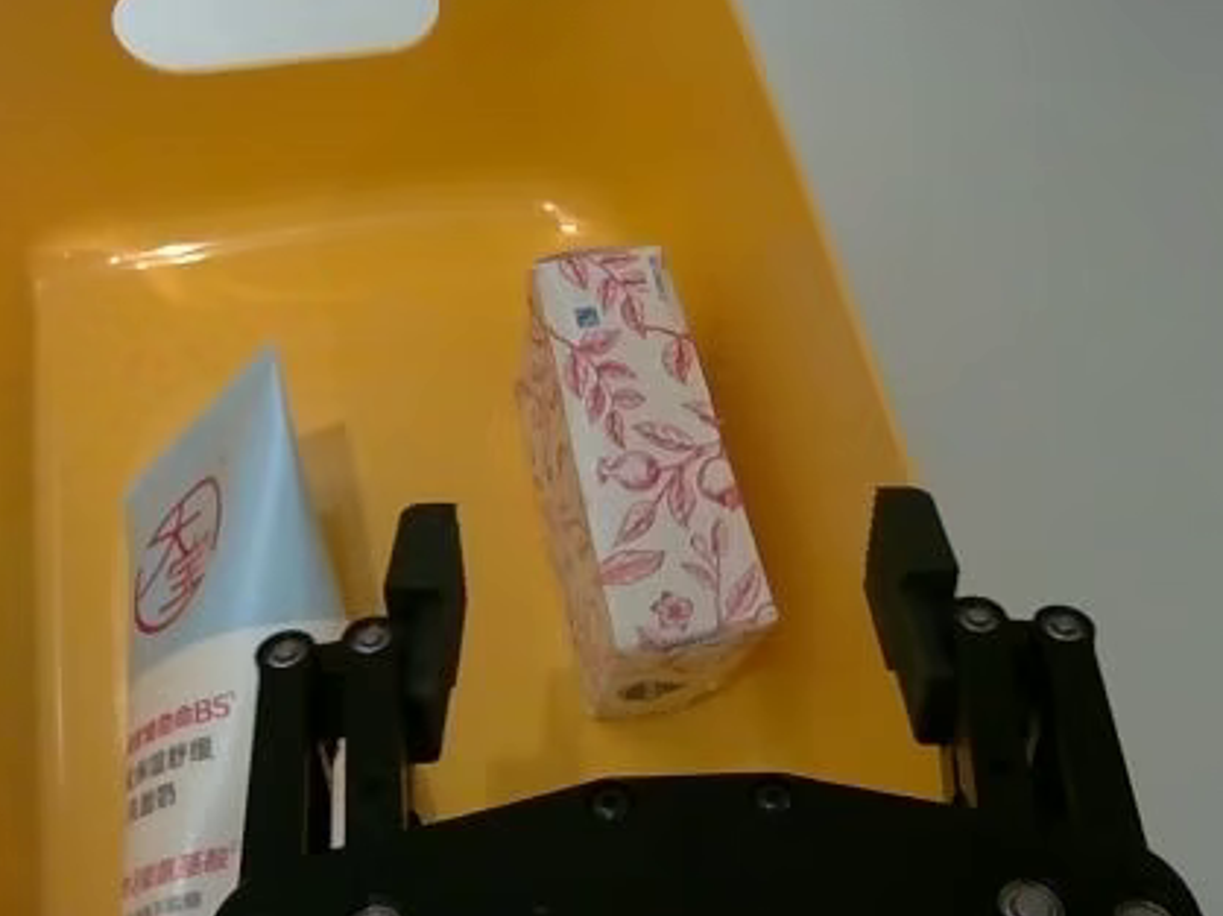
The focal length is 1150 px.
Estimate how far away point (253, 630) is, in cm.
24.4
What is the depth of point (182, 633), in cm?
24.8
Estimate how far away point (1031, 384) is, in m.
0.360
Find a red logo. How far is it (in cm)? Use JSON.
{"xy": [174, 563], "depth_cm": 26.5}
